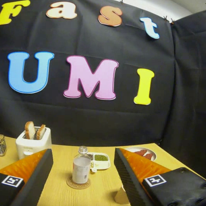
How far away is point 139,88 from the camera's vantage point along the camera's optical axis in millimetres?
939

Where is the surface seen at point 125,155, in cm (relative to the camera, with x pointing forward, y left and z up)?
(12.8, -2.7, -6.6)

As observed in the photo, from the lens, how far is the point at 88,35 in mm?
780

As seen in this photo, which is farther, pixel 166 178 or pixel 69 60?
pixel 69 60

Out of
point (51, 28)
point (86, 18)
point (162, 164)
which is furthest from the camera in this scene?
point (86, 18)

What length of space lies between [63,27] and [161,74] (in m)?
0.902

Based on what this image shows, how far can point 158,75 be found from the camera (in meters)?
0.998

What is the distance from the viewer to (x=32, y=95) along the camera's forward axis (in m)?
0.700

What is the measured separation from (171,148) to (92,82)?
102.4cm

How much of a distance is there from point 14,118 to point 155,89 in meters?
1.083

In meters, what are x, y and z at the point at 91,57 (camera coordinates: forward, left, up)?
(0.797, 0.073, 0.346)

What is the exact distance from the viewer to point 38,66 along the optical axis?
69.5 centimetres

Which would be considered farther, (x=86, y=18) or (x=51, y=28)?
(x=86, y=18)

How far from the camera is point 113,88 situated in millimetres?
863

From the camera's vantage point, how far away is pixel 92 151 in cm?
68.9

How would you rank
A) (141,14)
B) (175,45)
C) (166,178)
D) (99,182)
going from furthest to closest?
(175,45) > (141,14) > (99,182) > (166,178)

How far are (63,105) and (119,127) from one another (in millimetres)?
436

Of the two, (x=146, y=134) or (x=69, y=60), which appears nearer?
(x=69, y=60)

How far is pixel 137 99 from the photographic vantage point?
3.087 ft

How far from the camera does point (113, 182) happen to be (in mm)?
422

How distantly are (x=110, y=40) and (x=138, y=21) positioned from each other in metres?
0.443

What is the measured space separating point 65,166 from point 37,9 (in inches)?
47.91

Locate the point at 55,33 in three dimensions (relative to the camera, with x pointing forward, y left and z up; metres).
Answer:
(0.704, 0.311, 0.550)
